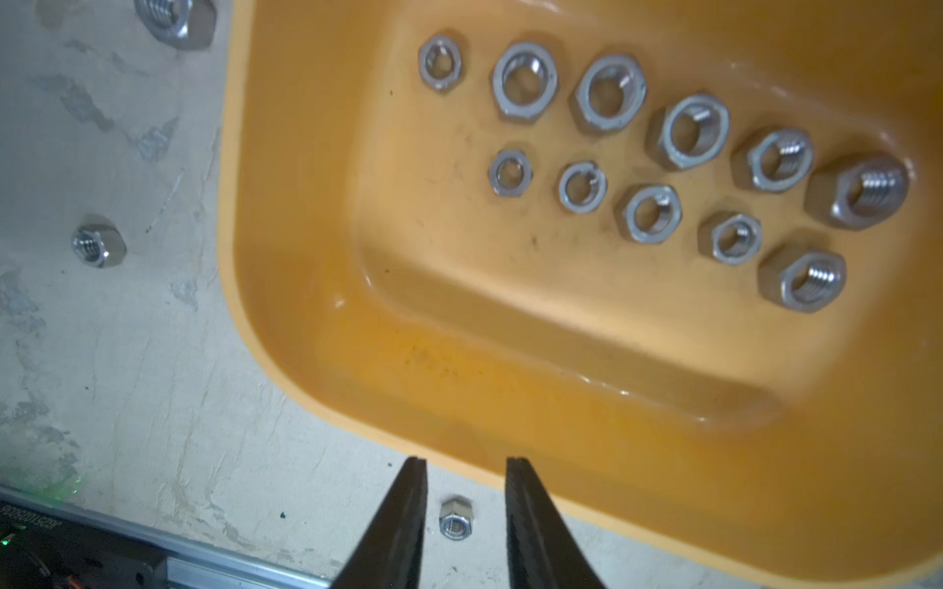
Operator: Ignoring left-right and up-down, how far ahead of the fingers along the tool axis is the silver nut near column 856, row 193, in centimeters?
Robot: 7.0 cm
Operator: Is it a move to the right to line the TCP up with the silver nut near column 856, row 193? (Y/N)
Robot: Y
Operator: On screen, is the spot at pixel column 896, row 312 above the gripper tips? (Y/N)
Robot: Y
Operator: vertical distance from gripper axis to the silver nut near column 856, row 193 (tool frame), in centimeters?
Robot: Up 6.3 cm
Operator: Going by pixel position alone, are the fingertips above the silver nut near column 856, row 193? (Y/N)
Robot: N
